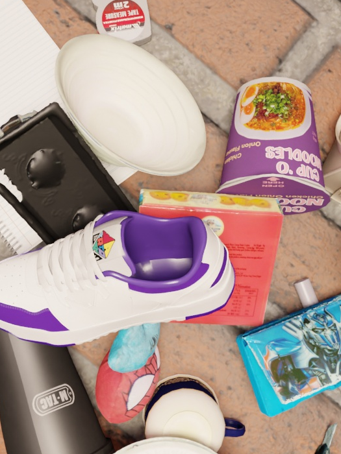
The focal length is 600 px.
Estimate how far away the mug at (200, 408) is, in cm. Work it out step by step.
Edge pixels: (144, 427), (245, 427)
True size ≈ 10.5 cm
Size in the image = 245 − 144 = 101 px
Distance from the camera = focal length × true size ÷ size in the image = 600 × 10.5 ÷ 101 = 62.4 cm
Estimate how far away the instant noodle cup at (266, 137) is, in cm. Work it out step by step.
Edge pixels: (284, 78), (284, 214)
True size ≈ 14.5 cm
Size in the image = 214 − 78 = 136 px
Distance from the camera = focal length × true size ÷ size in the image = 600 × 14.5 ÷ 136 = 64.0 cm
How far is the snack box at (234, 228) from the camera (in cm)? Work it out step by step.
Edge pixels: (139, 211), (281, 211)
True size ≈ 14.9 cm
Size in the image = 281 − 139 = 142 px
Distance from the camera = focal length × true size ÷ size in the image = 600 × 14.9 ÷ 142 = 63.0 cm
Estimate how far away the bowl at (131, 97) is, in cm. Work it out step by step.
Edge pixels: (80, 35), (180, 174)
True size ≈ 18.0 cm
Size in the image = √((180 − 80)² + (174 − 35)²) = 171 px
Distance from the camera = focal length × true size ÷ size in the image = 600 × 18.0 ÷ 171 = 63.2 cm
